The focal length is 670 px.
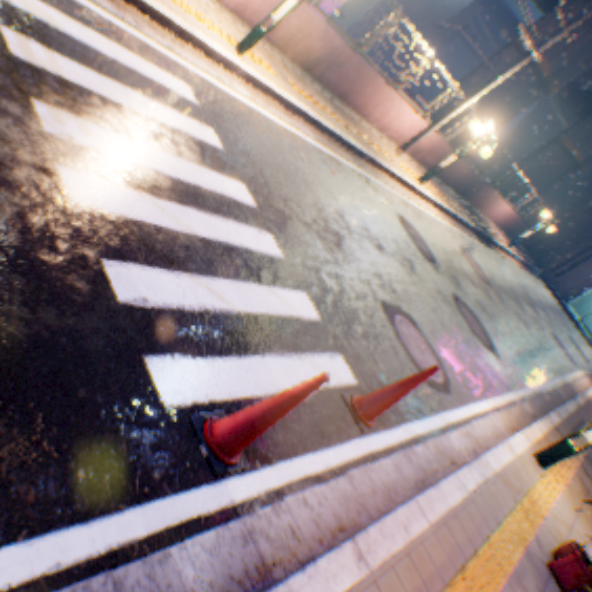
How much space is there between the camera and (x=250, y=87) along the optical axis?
34.2 feet

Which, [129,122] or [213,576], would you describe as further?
[129,122]

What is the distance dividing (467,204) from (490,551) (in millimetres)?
22952

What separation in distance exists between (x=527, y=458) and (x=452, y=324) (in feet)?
9.94

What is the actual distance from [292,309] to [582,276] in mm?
37674

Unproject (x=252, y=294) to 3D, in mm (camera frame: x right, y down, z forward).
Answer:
(-411, -28, 5963)

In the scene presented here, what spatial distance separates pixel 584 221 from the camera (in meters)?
41.8

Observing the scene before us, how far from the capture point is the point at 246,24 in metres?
12.0

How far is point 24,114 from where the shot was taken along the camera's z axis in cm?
445

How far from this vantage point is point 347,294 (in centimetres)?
829

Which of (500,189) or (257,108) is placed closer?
(257,108)

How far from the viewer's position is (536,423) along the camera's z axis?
1203cm

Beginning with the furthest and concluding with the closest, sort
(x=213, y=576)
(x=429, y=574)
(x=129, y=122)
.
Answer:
(x=129, y=122)
(x=429, y=574)
(x=213, y=576)

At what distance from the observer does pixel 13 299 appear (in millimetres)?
3366

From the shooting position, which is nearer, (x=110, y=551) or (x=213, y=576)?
(x=110, y=551)

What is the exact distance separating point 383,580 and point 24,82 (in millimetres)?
4245

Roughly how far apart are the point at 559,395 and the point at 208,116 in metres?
13.2

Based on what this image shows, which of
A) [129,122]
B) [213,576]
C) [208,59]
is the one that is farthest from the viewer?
[208,59]

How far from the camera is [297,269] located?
731 cm

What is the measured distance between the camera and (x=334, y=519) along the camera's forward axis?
4883mm

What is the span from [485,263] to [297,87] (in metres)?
12.0

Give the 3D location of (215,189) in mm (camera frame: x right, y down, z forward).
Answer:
(-841, -1087, 6669)

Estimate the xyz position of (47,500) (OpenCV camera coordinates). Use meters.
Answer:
(-1.09, 0.88, 2.88)
